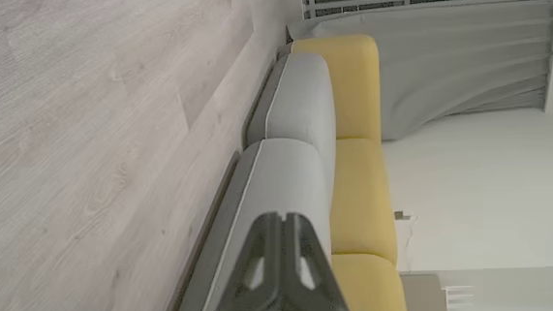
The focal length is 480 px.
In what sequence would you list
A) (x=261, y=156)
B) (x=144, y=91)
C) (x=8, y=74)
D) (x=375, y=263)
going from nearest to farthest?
1. (x=8, y=74)
2. (x=144, y=91)
3. (x=261, y=156)
4. (x=375, y=263)

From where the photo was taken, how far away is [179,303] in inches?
50.00

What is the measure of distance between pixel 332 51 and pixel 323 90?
619mm

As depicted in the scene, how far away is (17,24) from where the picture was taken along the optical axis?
0.74 meters

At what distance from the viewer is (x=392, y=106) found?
3.78m

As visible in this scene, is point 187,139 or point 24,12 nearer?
point 24,12

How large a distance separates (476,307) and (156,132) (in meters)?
2.09

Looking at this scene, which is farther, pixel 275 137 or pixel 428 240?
pixel 428 240

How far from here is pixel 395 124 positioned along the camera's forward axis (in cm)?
382.1

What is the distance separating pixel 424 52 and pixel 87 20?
3.16 meters

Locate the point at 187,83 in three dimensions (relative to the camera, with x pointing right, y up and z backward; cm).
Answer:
(-27.3, 22.0, -147.0)

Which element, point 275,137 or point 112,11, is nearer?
point 112,11

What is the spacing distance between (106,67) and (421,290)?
6.169 ft

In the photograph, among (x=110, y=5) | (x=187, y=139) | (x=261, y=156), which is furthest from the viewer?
(x=261, y=156)

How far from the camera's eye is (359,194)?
251.8 cm

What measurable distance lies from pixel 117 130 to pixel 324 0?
3149 millimetres

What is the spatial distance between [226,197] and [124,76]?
2.111 feet

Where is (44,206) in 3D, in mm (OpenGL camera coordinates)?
(-375, -83, -772)

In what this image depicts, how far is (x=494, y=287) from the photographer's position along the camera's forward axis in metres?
2.44

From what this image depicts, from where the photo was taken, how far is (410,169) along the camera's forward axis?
331.7 cm

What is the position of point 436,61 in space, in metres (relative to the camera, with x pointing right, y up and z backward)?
(1.245, 0.737, -3.675)

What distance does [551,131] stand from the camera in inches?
140.23

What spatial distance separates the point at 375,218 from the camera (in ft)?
7.61
